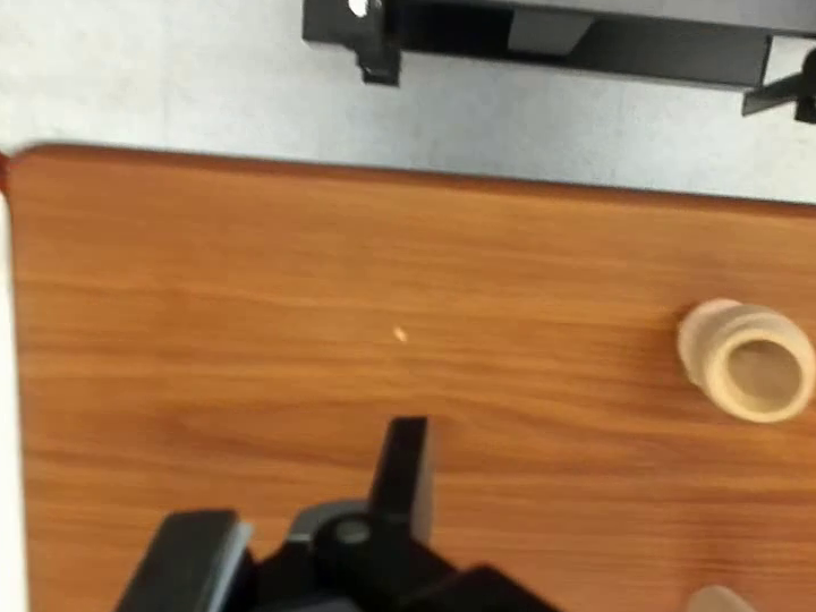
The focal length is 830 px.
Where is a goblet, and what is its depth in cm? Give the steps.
Position in the image: (699, 332)
Endpoints: (734, 417), (757, 305)
Size in pixels = √((757 - 734)² + (417 - 305)²) = 114 px
Physical size ≈ 5.1 cm
Distance from the camera = focal length · physical size / size in pixels = 830 · 5.1 / 114 = 37.1 cm
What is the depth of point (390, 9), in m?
0.458
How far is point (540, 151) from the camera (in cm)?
116.5
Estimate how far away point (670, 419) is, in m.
0.431
